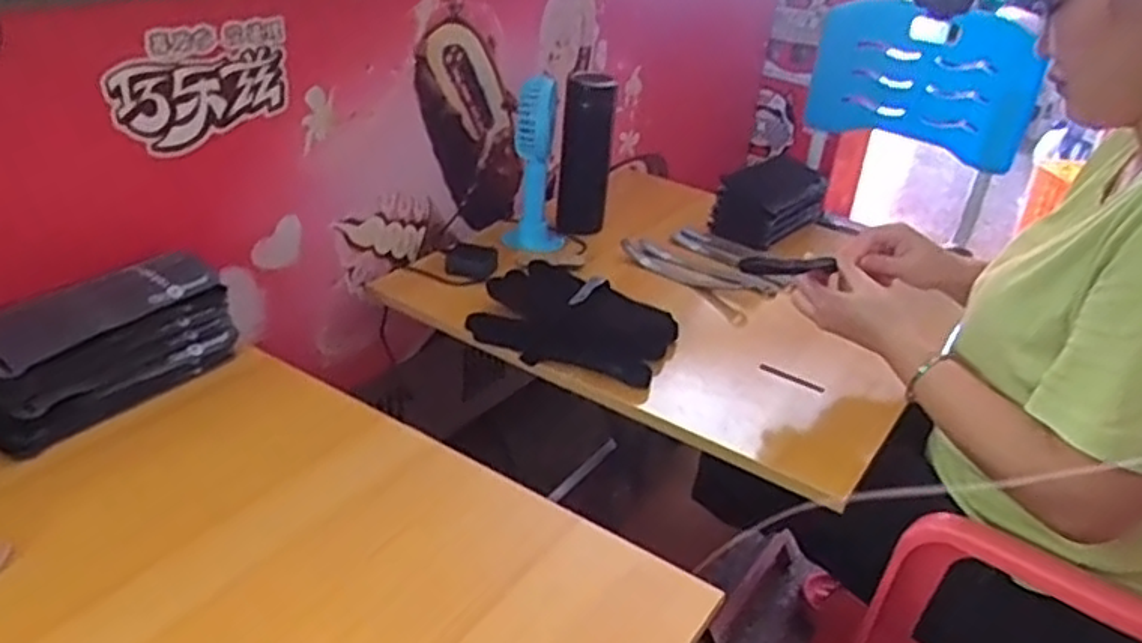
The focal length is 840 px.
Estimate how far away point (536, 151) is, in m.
1.06
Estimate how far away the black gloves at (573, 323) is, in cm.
95.4
